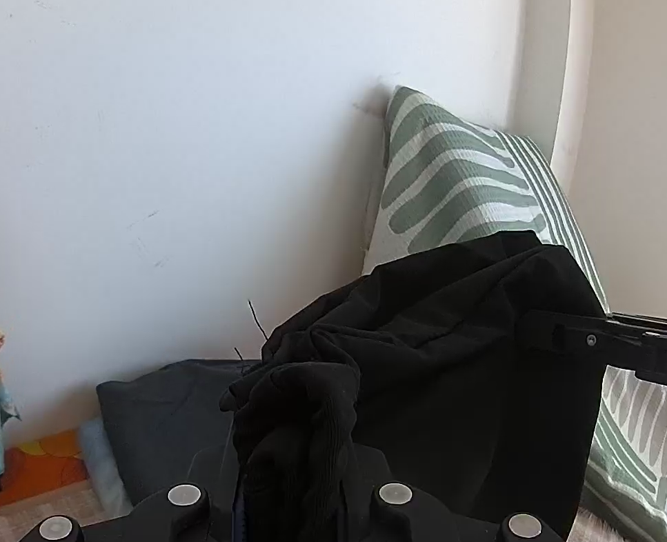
Operator: Which object has the greater depth, the spot at (x=96, y=513) or the spot at (x=265, y=68)?
Robot: The spot at (x=265, y=68)
Operator: Looking from the camera, how much further away is the spot at (x=163, y=258) than the spot at (x=107, y=453)? A rough figure will do.
Robot: Around 9 cm
Operator: Depth reading at the spot at (x=35, y=280)? A rough figure will do.
Robot: Around 32 cm
Operator: Say whether the spot at (x=55, y=129) is located less than 59 cm from the camera that shot this. (yes/no)
Robot: Yes
Operator: What's the as-the-crow-flies distance from the spot at (x=107, y=453) to the spot at (x=265, y=68)? A rough figure will do.
Robot: Around 42 cm
Operator: depth of the spot at (x=23, y=383)
A rough figure will do.
Robot: Around 33 cm
Operator: Distance between the spot at (x=23, y=383) and the spot at (x=163, y=258) please
A rough figure will do.
Robot: Around 20 cm
